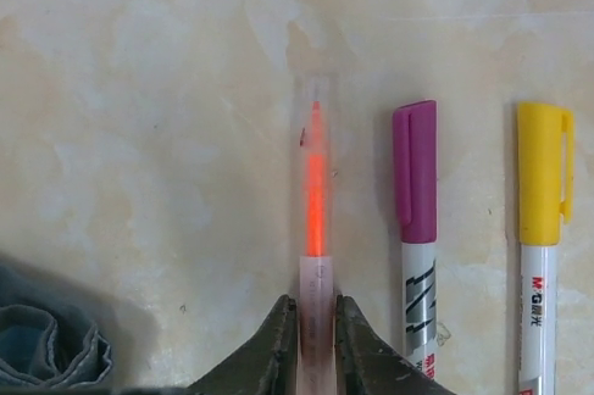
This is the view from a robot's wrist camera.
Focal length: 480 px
Q1. Suppose the magenta cap at pixel <414, 122> and the yellow-capped pen at pixel <547, 138> swapped positions. From the camera's view, which side of the yellow-capped pen at pixel <547, 138> would the magenta cap at pixel <414, 122> sit on, right or left?
A1. Right

Q2. Which way should a wrist camera swing, left or right, to re-center its view from the magenta cap at pixel <414, 122> to the yellow-capped pen at pixel <547, 138>?
A2. Right

